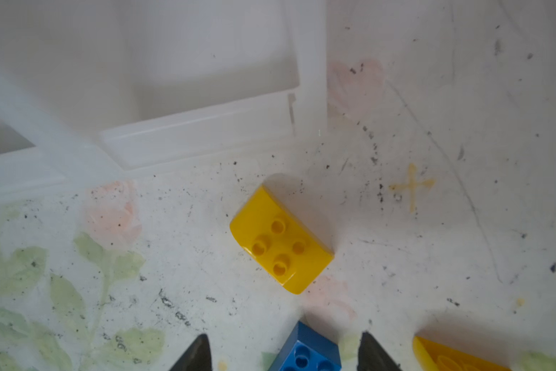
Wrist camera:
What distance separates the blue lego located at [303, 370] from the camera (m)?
0.146 m.
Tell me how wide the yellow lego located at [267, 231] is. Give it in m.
0.033 m.
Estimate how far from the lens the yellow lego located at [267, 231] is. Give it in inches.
5.4 in.
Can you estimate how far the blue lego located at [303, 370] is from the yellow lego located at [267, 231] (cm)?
8.3 cm.
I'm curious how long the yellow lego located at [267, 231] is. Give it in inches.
2.3 in.
